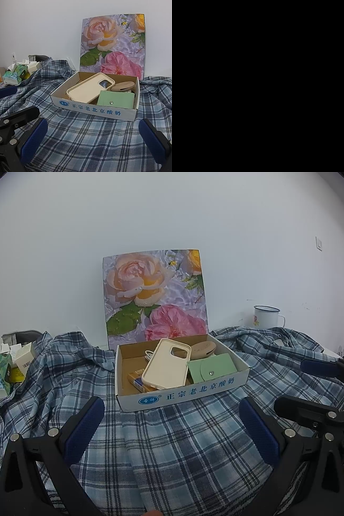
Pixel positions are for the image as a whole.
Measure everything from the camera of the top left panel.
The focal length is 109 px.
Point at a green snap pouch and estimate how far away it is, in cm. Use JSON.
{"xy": [115, 100], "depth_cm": 27.5}
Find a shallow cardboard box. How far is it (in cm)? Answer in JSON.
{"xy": [92, 109], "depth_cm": 25.8}
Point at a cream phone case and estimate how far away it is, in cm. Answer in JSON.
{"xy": [89, 89], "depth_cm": 32.1}
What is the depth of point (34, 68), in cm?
50.6
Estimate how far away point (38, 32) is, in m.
0.637
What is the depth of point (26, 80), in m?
0.445
